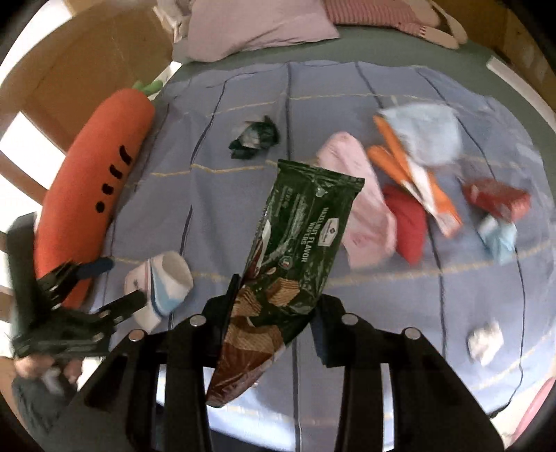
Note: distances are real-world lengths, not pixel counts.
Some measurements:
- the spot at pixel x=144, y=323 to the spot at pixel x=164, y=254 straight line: 4 inches
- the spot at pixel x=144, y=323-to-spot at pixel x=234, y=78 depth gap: 8 inches
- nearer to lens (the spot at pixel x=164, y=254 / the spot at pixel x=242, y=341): The spot at pixel x=242, y=341
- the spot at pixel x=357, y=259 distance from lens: 7 inches
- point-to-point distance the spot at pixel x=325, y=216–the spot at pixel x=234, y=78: 20 inches
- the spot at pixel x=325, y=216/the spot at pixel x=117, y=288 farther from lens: The spot at pixel x=117, y=288
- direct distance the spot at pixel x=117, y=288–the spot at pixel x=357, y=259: 14 inches
